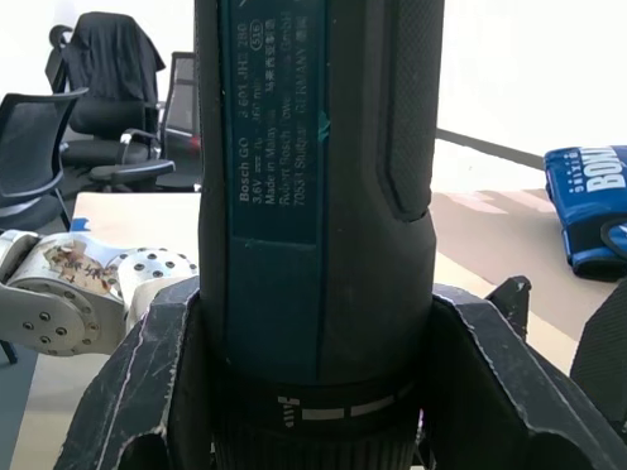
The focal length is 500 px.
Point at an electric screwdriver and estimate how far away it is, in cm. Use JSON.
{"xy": [319, 27], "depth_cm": 5.8}
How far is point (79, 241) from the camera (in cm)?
26.9
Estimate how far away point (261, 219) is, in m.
0.067
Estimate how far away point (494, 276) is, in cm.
49.8
